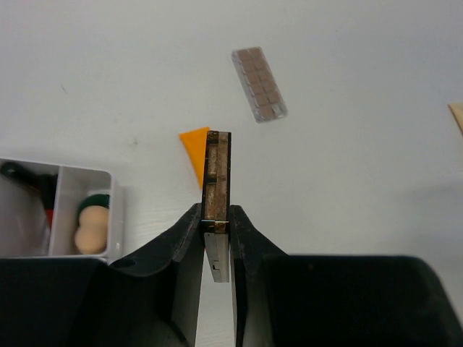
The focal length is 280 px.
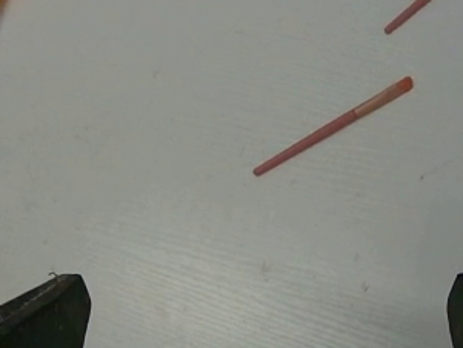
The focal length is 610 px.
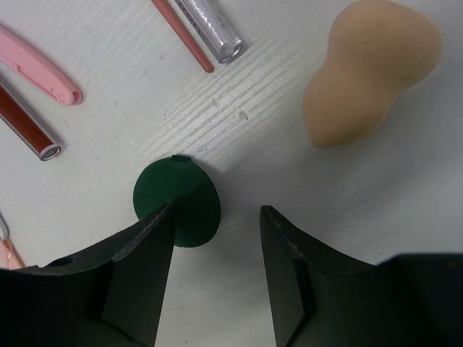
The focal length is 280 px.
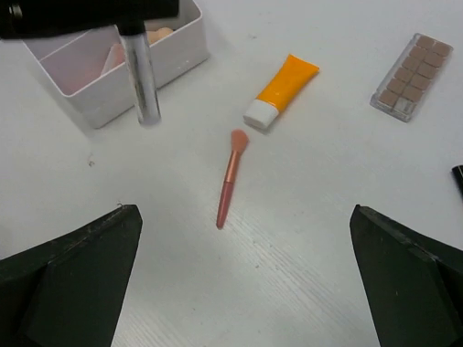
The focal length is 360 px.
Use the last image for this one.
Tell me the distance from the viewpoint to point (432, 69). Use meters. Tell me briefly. 0.428m.
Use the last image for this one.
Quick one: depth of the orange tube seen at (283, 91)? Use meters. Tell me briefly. Close to 0.429m.
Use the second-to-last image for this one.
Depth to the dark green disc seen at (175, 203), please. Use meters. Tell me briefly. Maybe 0.154m.
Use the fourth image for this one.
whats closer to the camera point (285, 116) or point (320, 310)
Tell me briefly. point (320, 310)
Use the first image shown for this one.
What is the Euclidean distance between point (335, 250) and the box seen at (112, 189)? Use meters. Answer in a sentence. That's roughly 0.307m.
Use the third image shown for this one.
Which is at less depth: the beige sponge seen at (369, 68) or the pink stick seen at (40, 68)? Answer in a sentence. The beige sponge is in front.
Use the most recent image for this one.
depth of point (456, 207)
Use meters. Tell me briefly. Somewhere near 0.365m.
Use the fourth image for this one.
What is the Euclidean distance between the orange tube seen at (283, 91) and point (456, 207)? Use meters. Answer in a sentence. It's about 0.228m.
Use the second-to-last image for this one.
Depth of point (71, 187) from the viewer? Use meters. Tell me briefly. Looks like 0.173m.
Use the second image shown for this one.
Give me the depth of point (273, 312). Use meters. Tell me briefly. Looks like 0.309m.
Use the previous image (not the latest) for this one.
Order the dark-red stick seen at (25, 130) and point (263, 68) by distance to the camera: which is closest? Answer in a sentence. Point (263, 68) is closest.
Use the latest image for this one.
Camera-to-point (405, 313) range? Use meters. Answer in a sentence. Its depth is about 0.098m.
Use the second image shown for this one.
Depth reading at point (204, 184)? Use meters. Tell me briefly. Around 0.346m.
